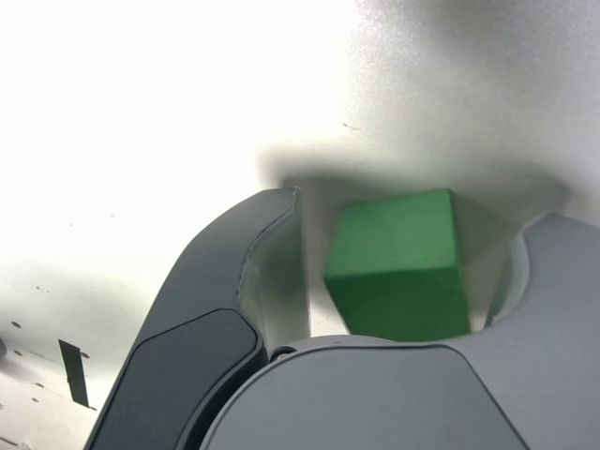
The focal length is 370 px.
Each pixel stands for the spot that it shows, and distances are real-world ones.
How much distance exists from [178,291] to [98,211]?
0.445 feet

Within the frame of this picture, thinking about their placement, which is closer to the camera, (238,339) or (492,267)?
(238,339)

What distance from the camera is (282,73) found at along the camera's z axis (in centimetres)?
12.0

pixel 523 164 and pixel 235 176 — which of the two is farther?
pixel 235 176

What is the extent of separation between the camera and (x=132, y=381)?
65 mm

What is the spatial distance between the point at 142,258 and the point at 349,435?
0.600ft

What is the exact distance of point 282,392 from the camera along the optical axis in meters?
0.056

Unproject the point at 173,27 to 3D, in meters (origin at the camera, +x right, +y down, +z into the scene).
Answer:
(-0.041, -0.066, 0.121)

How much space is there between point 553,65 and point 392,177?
0.056m

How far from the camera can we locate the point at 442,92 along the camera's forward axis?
11.1 cm

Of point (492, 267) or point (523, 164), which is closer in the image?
point (523, 164)

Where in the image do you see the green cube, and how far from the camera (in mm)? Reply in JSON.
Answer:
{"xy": [398, 266], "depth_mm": 107}

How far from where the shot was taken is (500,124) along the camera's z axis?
11.2cm

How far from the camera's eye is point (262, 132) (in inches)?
5.34

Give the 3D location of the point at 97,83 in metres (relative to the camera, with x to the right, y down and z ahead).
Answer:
(-0.078, -0.056, 0.142)

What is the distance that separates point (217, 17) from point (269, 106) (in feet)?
0.104

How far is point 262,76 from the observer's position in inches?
4.83

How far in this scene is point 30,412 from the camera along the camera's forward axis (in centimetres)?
49.0
